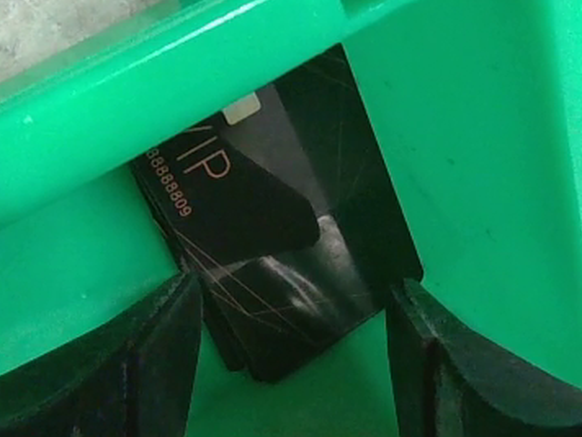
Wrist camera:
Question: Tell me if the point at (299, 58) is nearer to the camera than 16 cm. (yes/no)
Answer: Yes.

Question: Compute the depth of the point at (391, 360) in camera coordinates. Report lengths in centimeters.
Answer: About 13.2 cm.

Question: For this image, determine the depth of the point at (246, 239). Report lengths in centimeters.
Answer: About 15.8 cm.

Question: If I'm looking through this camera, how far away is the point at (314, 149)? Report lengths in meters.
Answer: About 0.156 m.

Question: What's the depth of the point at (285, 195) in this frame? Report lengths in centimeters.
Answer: About 15.8 cm.

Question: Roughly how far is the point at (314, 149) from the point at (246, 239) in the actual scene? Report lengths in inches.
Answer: About 1.1 in.

